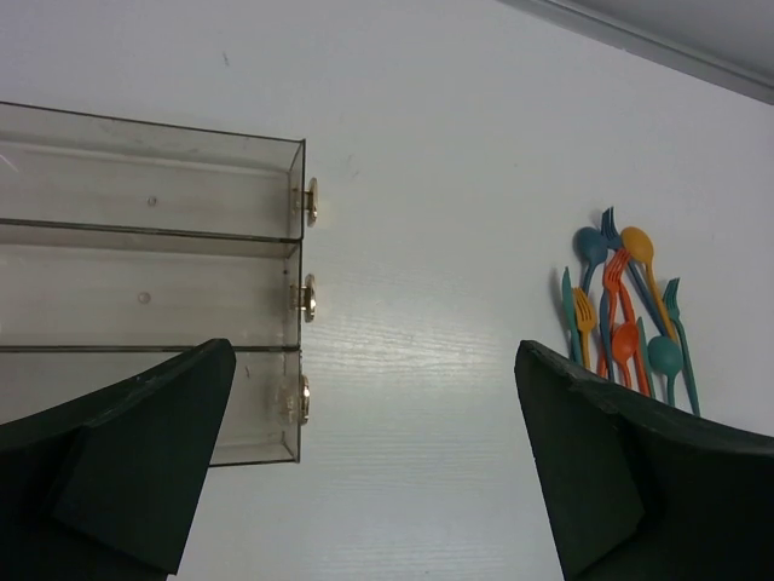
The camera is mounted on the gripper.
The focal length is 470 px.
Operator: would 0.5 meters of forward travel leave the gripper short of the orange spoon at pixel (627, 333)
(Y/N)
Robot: N.
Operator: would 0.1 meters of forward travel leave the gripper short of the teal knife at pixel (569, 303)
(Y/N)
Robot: Y.
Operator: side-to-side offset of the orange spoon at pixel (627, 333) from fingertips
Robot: Right: 262 millimeters.
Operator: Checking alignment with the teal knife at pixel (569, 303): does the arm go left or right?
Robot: Right.
